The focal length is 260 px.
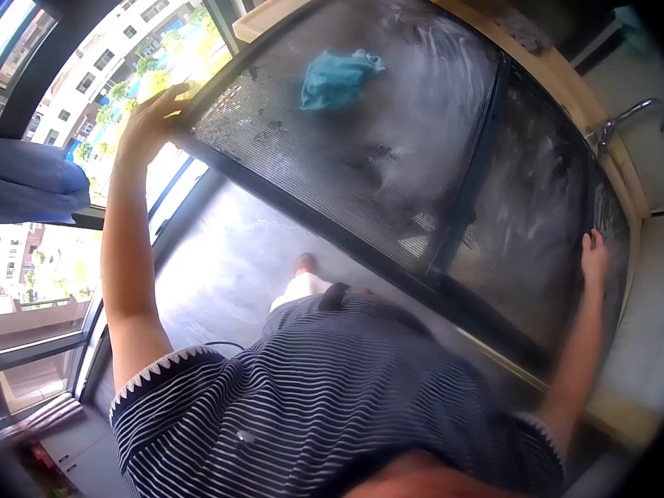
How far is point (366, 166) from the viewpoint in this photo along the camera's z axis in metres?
0.29

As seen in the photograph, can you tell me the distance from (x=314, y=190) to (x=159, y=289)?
1420mm

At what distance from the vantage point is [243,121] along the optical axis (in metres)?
0.27

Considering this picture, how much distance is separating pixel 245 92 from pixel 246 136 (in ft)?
0.24

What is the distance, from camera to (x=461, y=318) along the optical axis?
0.28 meters

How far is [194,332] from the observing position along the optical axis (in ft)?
3.92

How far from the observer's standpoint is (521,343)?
26.6 centimetres

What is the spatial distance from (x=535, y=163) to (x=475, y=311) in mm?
307

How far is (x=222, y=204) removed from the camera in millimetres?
1180

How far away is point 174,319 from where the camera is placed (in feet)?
4.06

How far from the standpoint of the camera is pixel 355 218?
0.890 ft

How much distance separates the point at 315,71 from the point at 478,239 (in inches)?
11.50

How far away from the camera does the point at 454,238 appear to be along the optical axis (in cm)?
28.7

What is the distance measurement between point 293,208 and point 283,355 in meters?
0.15

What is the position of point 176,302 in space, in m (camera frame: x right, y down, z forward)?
(-0.891, 0.316, 1.261)

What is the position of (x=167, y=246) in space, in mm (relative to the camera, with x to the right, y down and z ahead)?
(-889, -6, 1178)

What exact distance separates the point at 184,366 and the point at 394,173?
11.67 inches

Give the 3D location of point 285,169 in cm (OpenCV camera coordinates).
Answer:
(-5.1, -8.7, 27.0)
